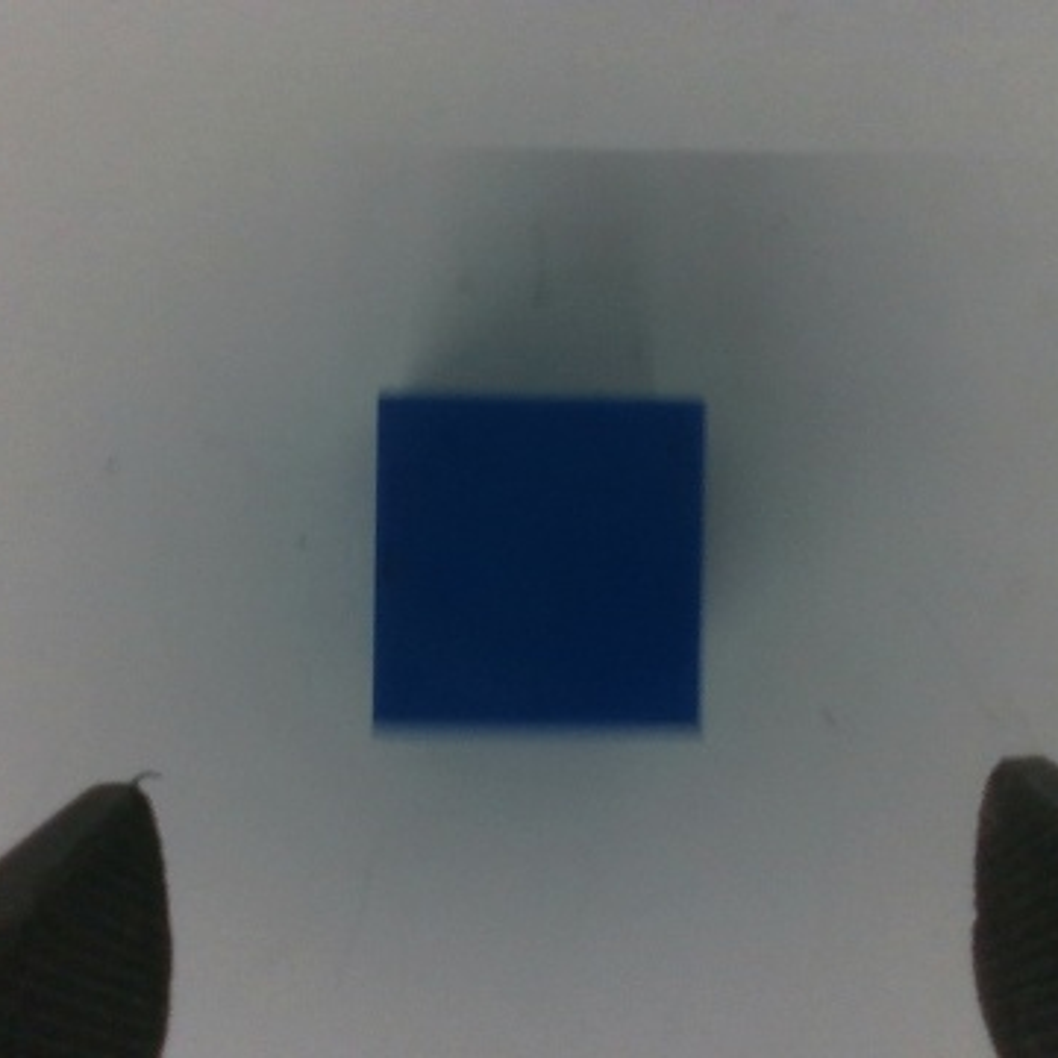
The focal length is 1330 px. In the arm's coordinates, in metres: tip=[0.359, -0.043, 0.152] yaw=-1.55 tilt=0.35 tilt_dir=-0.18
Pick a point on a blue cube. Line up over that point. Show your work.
Blue cube: pixel (536, 486)
Where the gripper would land: (524, 694)
Gap right in the image ~ 0.004 m
Gap up in the image ~ 0.032 m
Image right, in the arm's axes = (cos(yaw), sin(yaw)) = (cos(-1.55), sin(-1.55)) = (0.021, -1.000)
Image up, in the arm's axes = (-sin(yaw), cos(yaw)) = (1.000, 0.021)
Move = gap right * image right + gap up * image up = 0.004 * (0.021, -1.000) + 0.032 * (1.000, 0.021) = (0.032, -0.003) m
Target = tip + move = (0.359, -0.043) + (0.032, -0.003) = (0.391, -0.046) m
Length of the move = sqrt(0.032**2 + (-0.003)**2) = 0.032 m
Lined up before moving (within 0.02 m)? 0.032 >= 0.02, so no
